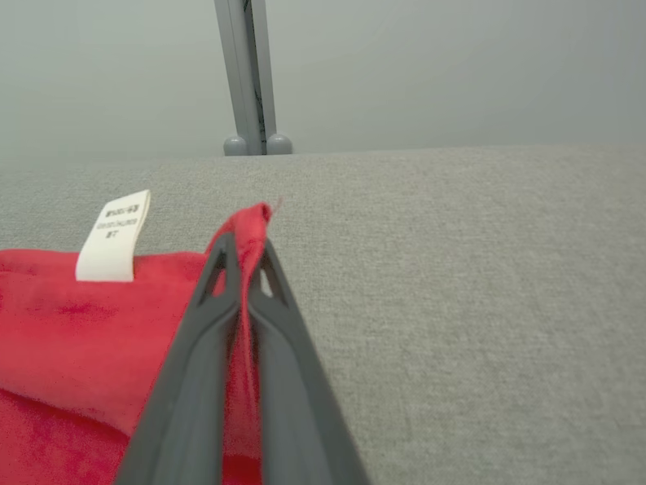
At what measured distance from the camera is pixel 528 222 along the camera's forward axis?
9.90 inches

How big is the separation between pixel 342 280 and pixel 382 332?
0.035 metres

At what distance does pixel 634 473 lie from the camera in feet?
0.491

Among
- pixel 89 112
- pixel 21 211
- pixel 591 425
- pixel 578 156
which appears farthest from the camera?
pixel 89 112

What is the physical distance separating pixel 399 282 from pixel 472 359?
0.158ft

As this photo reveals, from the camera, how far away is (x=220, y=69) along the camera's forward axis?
55.6cm

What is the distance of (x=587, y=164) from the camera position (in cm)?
31.2

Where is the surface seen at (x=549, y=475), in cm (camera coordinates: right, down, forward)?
(7.4, 7.7, 14.7)

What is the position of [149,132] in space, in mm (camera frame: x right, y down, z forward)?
(-284, -182, 615)

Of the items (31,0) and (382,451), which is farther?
(31,0)

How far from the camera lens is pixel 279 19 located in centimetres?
51.4

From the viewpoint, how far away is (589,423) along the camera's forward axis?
0.162 metres

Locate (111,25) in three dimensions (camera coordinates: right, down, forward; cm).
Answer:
(-29.8, -31.1, 51.1)

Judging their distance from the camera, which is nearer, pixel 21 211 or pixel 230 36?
pixel 21 211

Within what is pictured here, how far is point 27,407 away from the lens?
0.486 ft

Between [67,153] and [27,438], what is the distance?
64.7 cm

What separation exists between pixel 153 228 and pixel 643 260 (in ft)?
0.885

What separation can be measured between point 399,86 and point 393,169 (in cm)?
31.0

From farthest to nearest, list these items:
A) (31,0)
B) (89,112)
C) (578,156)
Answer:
(89,112) > (31,0) > (578,156)

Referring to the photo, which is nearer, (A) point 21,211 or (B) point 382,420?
(B) point 382,420

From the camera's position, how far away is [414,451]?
150 mm

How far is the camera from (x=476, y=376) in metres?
0.173

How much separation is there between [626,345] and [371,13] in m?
0.468
